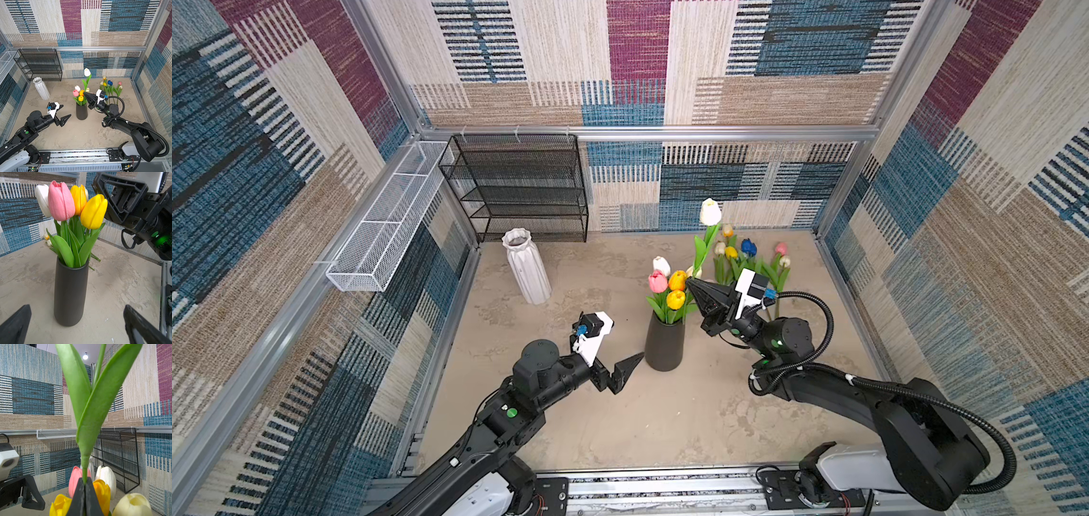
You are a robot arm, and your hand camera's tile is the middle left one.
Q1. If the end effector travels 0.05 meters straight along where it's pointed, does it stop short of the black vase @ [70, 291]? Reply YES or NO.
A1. YES

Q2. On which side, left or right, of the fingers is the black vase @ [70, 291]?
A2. left

